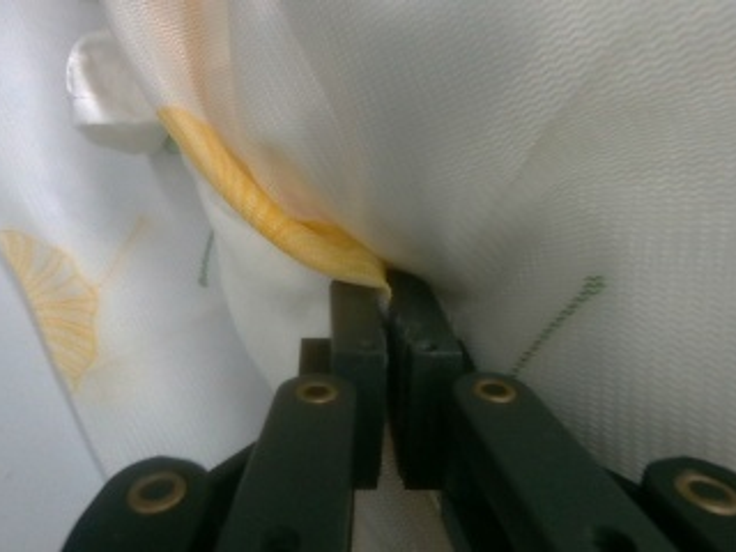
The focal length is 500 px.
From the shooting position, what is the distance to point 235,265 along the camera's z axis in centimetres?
12.5

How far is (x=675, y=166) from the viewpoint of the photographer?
2.55 inches

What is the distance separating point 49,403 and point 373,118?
0.120 meters

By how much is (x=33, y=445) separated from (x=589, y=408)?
0.445 feet

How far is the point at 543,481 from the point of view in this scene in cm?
5.5

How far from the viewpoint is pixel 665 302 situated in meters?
0.067

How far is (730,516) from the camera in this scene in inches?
2.19

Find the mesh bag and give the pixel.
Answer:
(557, 150)

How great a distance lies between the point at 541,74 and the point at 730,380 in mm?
45

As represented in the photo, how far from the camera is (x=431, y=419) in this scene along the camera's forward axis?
3.13 inches

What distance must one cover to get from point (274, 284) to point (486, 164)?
0.062m

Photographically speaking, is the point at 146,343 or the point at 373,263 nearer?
the point at 373,263

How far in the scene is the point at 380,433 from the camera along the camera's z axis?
80 mm

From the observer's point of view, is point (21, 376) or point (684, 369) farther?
point (21, 376)

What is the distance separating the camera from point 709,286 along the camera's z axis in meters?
0.065

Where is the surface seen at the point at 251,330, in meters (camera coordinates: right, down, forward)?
(-0.031, 0.014, 0.129)

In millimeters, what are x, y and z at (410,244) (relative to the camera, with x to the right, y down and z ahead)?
(7, -6, 92)
